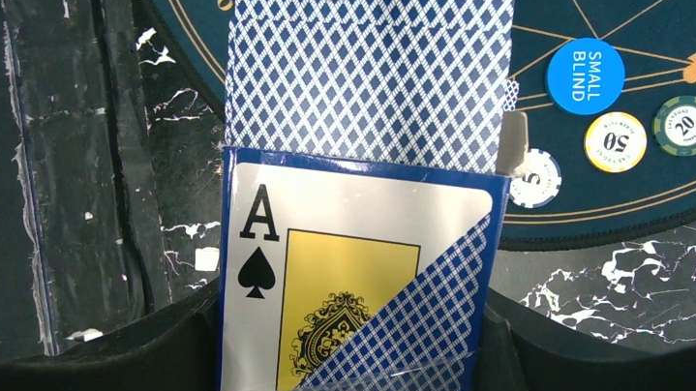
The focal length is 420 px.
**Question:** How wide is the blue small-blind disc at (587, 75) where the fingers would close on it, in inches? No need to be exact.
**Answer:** 2 inches

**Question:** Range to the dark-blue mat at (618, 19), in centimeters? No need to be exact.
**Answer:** 28 centimeters

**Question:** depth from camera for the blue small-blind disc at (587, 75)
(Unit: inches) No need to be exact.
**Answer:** 11 inches

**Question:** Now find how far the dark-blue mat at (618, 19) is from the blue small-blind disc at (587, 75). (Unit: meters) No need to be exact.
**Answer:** 0.04 meters

